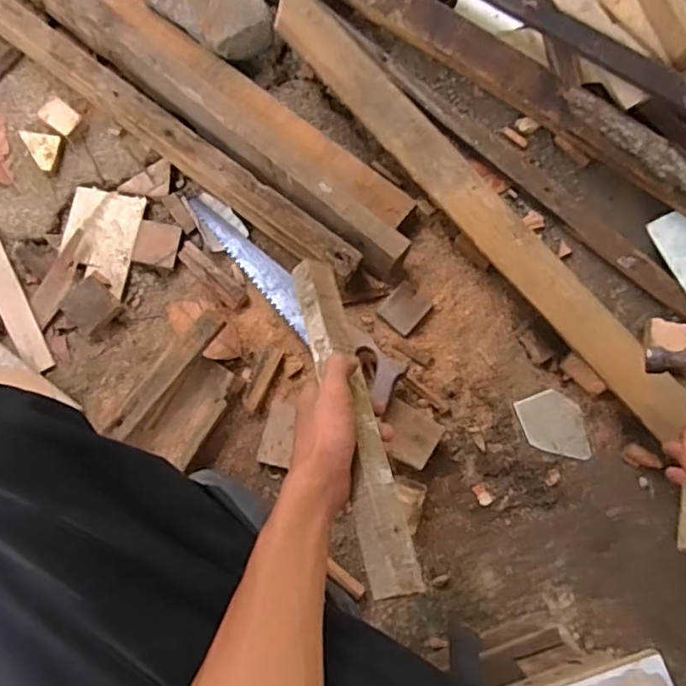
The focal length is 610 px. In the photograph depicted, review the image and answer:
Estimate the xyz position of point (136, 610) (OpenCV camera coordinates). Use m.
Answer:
(-0.117, 0.150, 0.344)

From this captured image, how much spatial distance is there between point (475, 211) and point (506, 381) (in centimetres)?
22.6

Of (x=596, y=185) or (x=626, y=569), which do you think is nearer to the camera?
(x=626, y=569)

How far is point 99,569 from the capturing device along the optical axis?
1.115 ft

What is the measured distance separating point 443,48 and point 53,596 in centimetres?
82.8

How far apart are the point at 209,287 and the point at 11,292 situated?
0.274 m

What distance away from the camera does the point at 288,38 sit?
85.6cm

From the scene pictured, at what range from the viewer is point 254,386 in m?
0.791

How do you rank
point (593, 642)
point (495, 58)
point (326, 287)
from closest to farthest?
point (326, 287) < point (593, 642) < point (495, 58)

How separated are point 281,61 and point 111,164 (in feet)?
1.002

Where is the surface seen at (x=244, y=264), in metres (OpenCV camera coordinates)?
(-0.139, -0.111, 0.844)

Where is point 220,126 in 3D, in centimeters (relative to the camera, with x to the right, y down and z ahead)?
(-16.7, -29.4, 81.4)

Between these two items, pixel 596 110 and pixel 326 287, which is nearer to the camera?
pixel 326 287

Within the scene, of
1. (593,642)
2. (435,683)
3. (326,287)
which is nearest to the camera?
(435,683)

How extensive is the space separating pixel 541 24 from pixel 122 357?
2.424 feet

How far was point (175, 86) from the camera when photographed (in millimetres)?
823

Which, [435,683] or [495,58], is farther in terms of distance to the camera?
[495,58]

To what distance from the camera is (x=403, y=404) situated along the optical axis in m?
0.775

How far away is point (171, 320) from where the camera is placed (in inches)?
32.35

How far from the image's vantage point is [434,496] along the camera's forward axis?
80.3 cm

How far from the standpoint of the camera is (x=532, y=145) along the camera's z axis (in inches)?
35.06

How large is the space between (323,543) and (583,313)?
20.31 inches

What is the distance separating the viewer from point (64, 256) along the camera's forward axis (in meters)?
0.832
